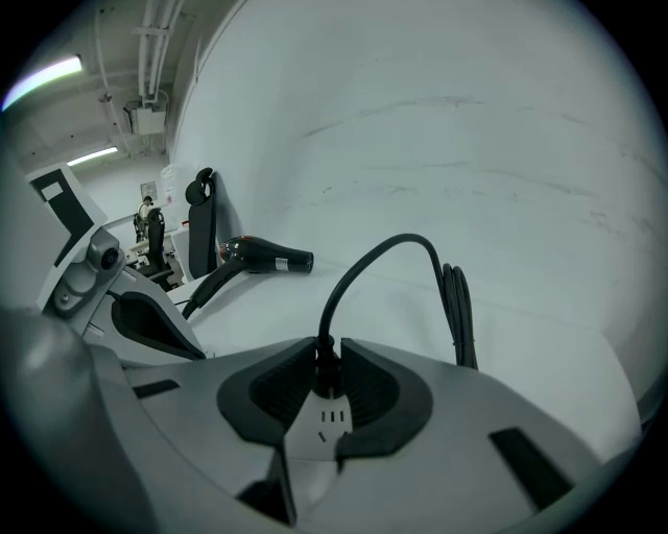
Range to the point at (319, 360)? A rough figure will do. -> 10 centimeters
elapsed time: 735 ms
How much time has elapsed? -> 735 ms have elapsed.
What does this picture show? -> It shows a fisheye view of a gripper at a black cord and a white power strip, with a hair dryer on the white surface behind.
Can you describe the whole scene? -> A grey gripper with black pads is at the bottom of a wide, fisheye view, next to a white power strip with a black cord that arches up and ends in a bundle. A black hair dryer lies on a white surface against a scuffed white wall. On the left are other grey and white equipment, black office chairs, and a ceiling with pipes and lights.
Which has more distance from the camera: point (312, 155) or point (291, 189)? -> point (291, 189)
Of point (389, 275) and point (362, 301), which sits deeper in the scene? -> point (389, 275)
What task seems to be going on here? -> The gripper seems to be plugging a black cord into a white power strip, or unplugging it.
